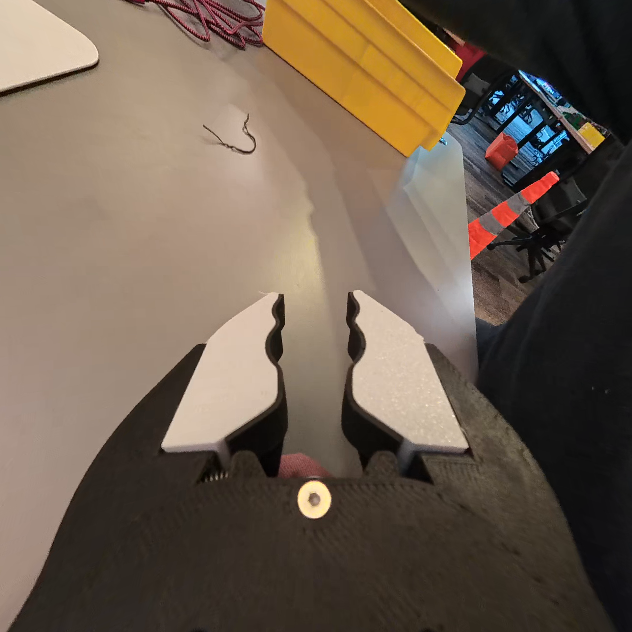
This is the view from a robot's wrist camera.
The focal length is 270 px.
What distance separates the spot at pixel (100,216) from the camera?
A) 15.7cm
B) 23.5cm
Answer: A
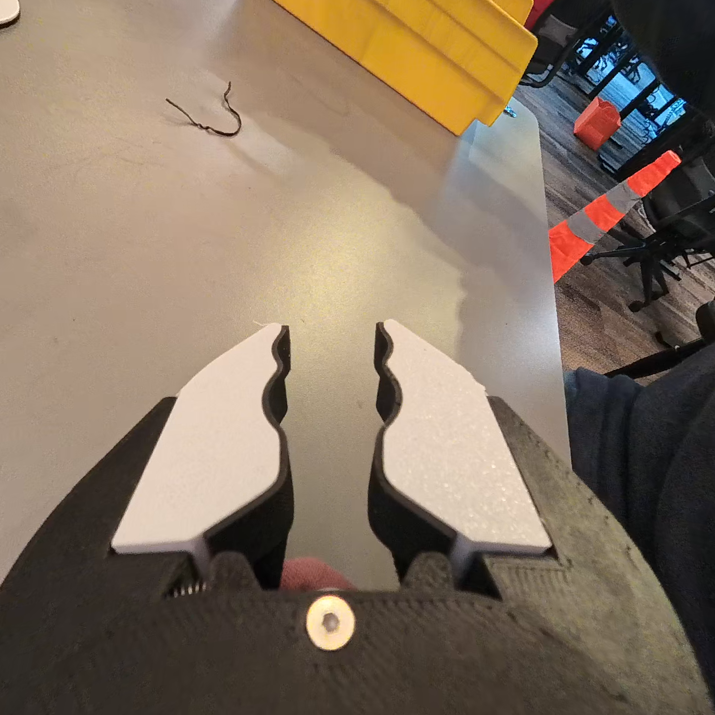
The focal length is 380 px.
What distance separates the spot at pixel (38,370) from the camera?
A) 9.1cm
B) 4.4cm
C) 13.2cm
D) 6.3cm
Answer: C
